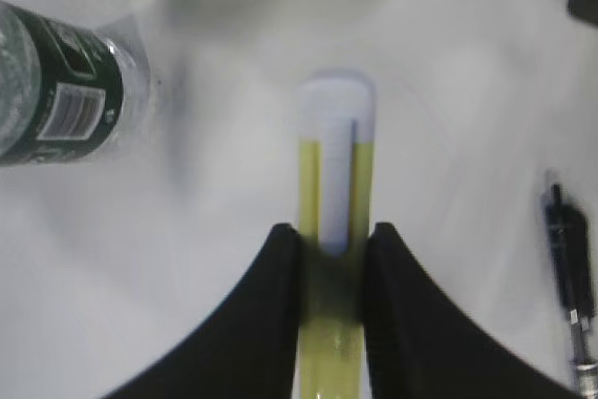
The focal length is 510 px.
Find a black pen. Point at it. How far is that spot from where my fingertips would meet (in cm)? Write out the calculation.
Where the fingertips would meet: pixel (329, 237), depth ≈ 12.1 cm
Black pen: pixel (567, 223), depth ≈ 23.0 cm
Forward = object depth - fingertip depth = 23.0 - 12.1 = 10.9 cm
Right of the fingertips ≈ 10.4 cm
Down from the fingertips ≈ 1.6 cm
Distance = sqrt(forward^2 + right^2 + down^2) = sqrt(10.9^2 + 10.4^2 + 1.6^2) = 15.2 cm
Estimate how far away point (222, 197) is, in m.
0.26
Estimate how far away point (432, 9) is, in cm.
24.6
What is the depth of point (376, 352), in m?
0.10
